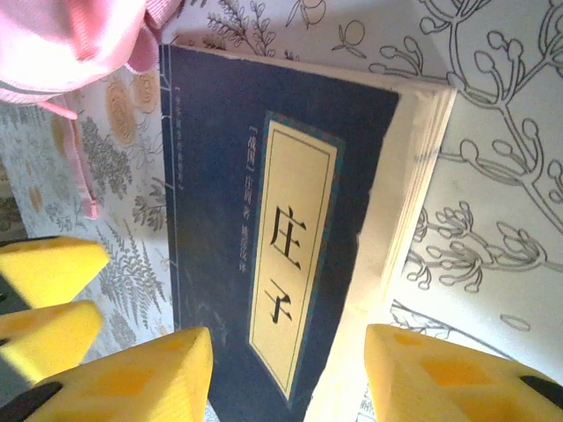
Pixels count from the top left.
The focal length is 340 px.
### Turn this photo upside down. Is the thin pink strap at (86, 179) then to the right or left of the gripper?
right

### If you guide a person sharing the camera's view toward the thin pink strap at (86, 179) by clock directions, with 12 straight ahead, is it closer to 3 o'clock or 9 o'clock?
9 o'clock

### Dragging the bag at (70, 44) to the right in the image: away from the centre or toward the centre?
toward the centre

### To drag the bag at (70, 44) toward the centre of the photo, which way should it be pulled, left or right?
right

